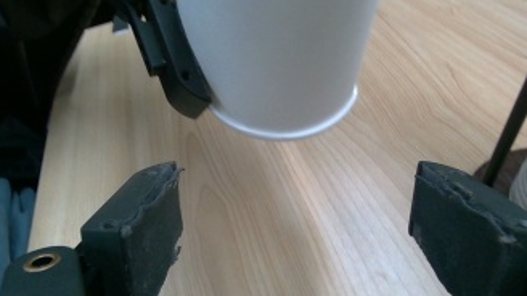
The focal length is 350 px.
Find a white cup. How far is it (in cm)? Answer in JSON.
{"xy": [277, 24], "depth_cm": 9.9}
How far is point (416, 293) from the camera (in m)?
0.180
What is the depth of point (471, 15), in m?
0.340
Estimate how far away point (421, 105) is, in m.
0.269
